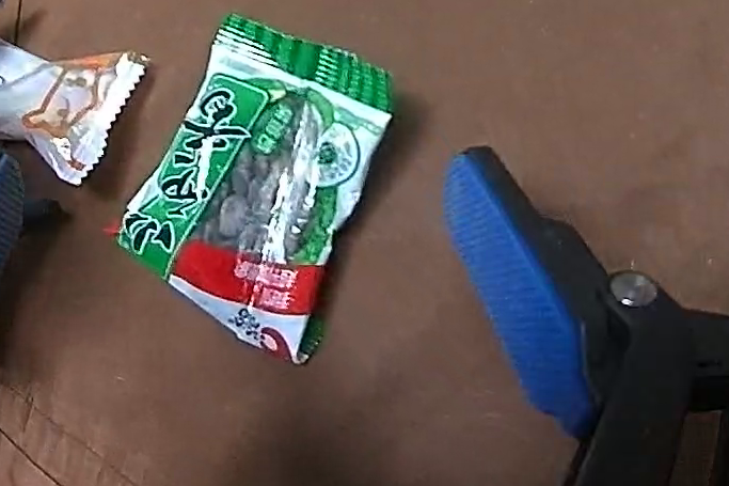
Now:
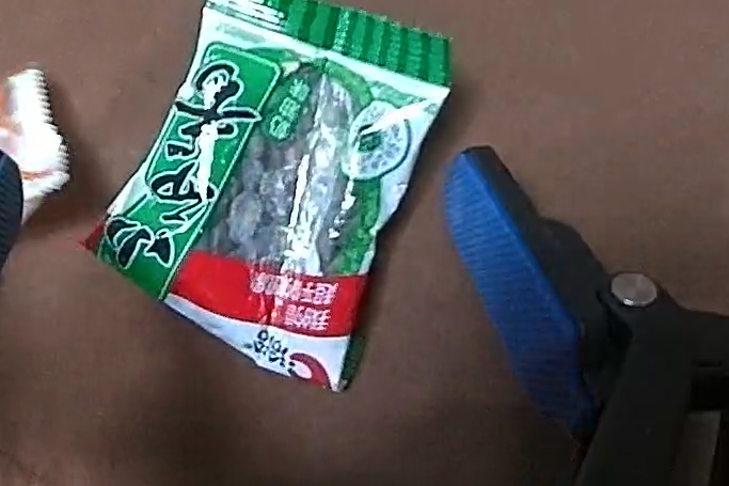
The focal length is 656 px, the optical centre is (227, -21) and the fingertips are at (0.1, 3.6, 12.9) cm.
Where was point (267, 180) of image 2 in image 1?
[254, 186]
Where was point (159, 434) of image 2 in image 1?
[162, 395]
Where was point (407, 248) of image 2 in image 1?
[363, 245]
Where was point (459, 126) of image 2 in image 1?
[414, 144]
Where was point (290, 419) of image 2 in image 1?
[262, 385]
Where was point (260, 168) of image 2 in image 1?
[248, 175]
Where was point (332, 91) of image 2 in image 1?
[311, 114]
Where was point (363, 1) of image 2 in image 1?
[340, 40]
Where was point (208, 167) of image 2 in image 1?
[205, 173]
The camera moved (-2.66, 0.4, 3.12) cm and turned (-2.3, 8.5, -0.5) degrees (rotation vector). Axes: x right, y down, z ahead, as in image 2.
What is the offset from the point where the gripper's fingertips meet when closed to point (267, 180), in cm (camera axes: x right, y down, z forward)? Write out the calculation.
Same point in image 1: (254, 186)
Lens distortion: small
Without the rotation = (254, 186) rotated by (2.3, -8.5, 0.5) degrees = (155, 158)
Shift in x = 155 − 267 = -112 px
Pixels from centre = 155 − 227 = -72 px
Depth = (focal length × move right − pixels from centre × move ahead) / shift = (656 × (-2.66) − (-72) × 3.12) / (-112) = (-1744.96 − (-224.64)) / (-112) = -1520.32 / (-112) = 13.6 cm
Right of the camera ≈ 0.9 cm
Down from the camera ≈ 4.3 cm
Offset = (right, down, depth) − fingertips = (0.9, 4.3, 13.6) − (0.1, 3.6, 12.9) = (0.8, 0.7, 0.7) cm
Would closing now pinch that exact spot? yes
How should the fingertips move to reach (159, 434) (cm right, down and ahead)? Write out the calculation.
Same point in image 1: (162, 395)
Lens distortion: large, but it mostly cancels out here
Without the rotation = (162, 395) rotated by (2.3, -8.5, 0.5) degrees = (61, 368)
Shift in x = 61 − 159 = -98 px
Pixels from centre = 61 − 227 = -166 px
Depth = (focal length × move right − pixels from centre × move ahead) / shift = (656 × (-2.66) − (-166) × 3.12) / (-98) = (-1744.96 − (-517.92)) / (-98) = -1227.04 / (-98) = 12.5 cm
Right of the camera ≈ -1.6 cm
Down from the camera ≈ 10.6 cm
Offset = (right, down, depth) − fingertips = (-1.6, 10.6, 12.5) − (0.1, 3.6, 12.9) = (-1.7, 7.0, -0.4) cm
Would closing now pinch that exact spot? no
